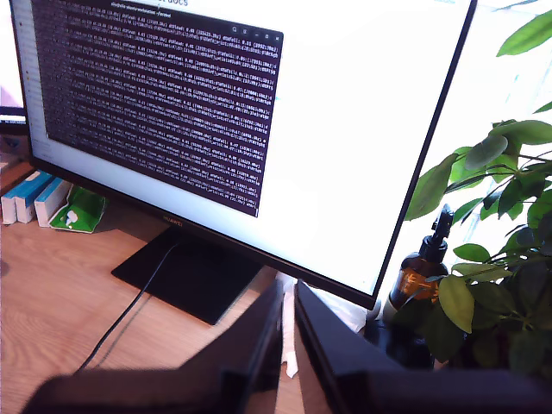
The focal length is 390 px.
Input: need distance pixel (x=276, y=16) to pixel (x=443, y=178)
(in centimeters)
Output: approximately 22.0 centimetres
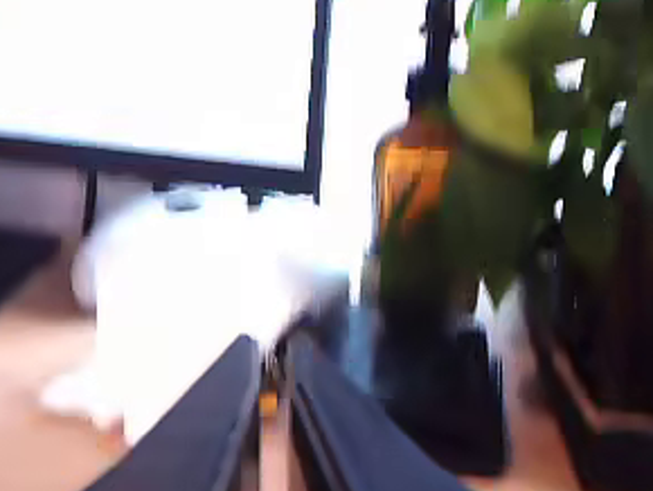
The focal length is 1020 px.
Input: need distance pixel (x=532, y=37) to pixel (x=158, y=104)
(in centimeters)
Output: approximately 16.5 centimetres
